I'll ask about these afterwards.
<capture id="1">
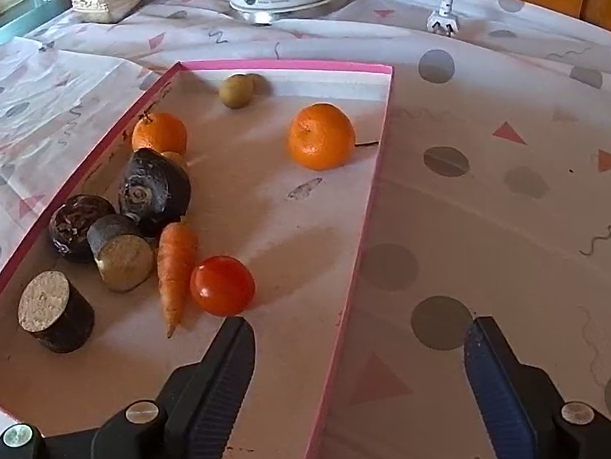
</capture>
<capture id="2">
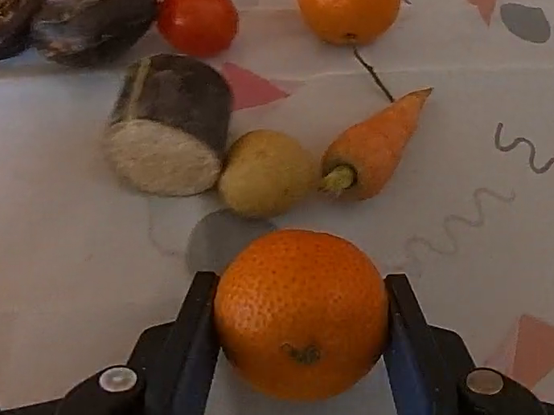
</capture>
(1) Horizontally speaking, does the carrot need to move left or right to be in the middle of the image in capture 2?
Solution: left
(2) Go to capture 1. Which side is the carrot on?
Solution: left
